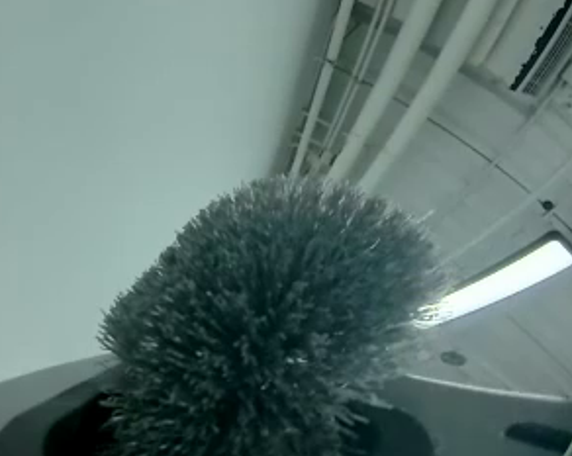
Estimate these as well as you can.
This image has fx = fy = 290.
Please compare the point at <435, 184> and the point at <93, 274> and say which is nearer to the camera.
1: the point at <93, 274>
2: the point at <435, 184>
1
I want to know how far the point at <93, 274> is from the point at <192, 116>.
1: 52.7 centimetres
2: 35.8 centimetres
1
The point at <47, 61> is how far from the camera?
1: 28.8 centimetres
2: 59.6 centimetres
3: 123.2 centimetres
1
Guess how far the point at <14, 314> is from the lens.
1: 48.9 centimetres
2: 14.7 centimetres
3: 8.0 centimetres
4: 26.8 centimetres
1
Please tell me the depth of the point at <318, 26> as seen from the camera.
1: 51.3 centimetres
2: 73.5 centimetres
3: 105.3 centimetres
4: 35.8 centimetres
3
